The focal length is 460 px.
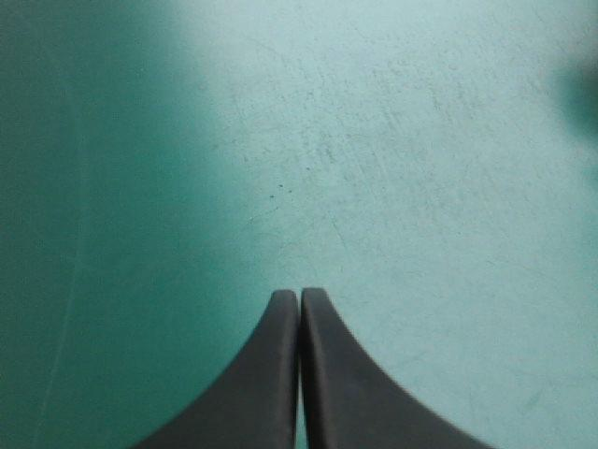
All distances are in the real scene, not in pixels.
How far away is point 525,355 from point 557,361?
0.80 inches

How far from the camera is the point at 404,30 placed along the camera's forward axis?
1.640 ft

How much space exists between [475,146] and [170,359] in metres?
0.307

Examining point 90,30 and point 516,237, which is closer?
point 516,237

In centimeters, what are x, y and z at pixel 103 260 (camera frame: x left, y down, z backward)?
(15.3, 4.7, -37.1)

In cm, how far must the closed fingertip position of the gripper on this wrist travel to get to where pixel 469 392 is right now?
23.7

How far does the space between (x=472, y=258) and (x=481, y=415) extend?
111 mm

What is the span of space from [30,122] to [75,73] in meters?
0.072

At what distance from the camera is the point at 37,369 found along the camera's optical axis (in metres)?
0.329

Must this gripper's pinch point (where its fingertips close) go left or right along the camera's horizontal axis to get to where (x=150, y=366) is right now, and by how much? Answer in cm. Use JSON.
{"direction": "left", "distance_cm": 10.2}

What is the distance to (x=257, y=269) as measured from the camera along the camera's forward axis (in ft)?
1.181

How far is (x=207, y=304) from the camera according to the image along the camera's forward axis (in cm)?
34.7

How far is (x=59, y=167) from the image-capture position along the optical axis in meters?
0.425

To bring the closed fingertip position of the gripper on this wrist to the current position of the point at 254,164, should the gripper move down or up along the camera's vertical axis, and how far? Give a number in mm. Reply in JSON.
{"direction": "up", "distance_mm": 65}

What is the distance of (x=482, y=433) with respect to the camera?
29.3 cm

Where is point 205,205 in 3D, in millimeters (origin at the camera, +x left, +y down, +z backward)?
(77, 3, -394)

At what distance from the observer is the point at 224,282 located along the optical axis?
1.168 ft

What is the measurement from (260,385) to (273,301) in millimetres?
32

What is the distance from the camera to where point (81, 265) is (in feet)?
1.215

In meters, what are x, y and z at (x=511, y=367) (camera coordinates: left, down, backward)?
(-0.145, 0.111, -0.314)

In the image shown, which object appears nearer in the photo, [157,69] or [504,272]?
[504,272]

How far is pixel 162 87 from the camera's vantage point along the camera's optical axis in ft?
1.552

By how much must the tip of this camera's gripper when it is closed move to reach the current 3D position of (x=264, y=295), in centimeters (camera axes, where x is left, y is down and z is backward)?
(2.5, 3.9, -22.9)

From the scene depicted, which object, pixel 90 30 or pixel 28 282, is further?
pixel 90 30

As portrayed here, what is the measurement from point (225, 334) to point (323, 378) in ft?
0.892
